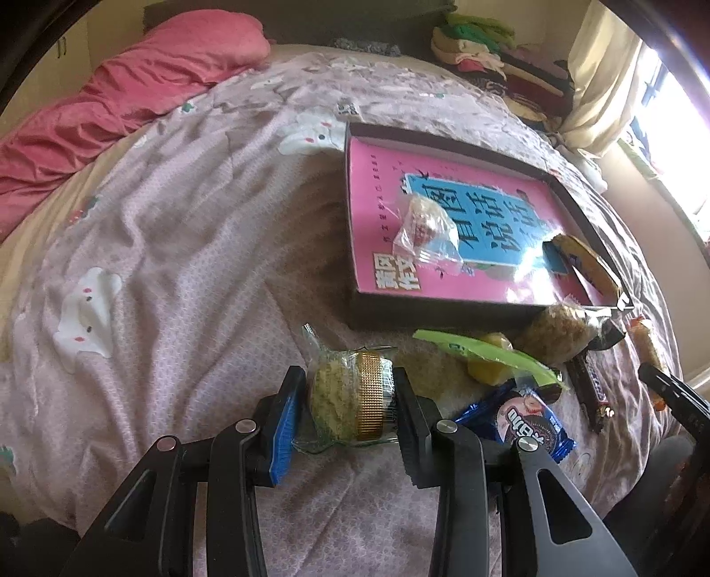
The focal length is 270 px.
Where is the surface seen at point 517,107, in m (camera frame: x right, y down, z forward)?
(1.007, -1.175, 1.084)

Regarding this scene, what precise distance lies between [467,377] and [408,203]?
11.8cm

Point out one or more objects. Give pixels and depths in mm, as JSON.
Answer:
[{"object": "wrapped cake", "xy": [349, 400], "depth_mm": 93}, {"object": "box", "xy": [484, 222], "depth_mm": 228}]

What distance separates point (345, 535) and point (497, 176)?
15.05 inches

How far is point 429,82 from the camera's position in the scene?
0.60 metres

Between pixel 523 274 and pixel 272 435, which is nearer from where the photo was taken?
pixel 272 435

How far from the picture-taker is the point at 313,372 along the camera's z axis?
0.11 metres

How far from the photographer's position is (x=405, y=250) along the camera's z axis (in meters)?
0.16

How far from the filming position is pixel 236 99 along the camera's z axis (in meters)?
0.36

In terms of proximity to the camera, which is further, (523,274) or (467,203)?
(467,203)

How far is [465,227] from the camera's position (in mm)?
220

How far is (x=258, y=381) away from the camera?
0.13 m

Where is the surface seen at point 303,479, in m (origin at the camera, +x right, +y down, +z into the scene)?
(-0.022, 0.084, 0.110)

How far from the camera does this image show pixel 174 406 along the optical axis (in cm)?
11.2

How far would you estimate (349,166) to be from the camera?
221 millimetres

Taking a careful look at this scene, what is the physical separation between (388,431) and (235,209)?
0.621 feet

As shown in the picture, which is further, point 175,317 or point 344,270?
point 344,270

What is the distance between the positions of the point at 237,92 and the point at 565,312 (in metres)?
0.60
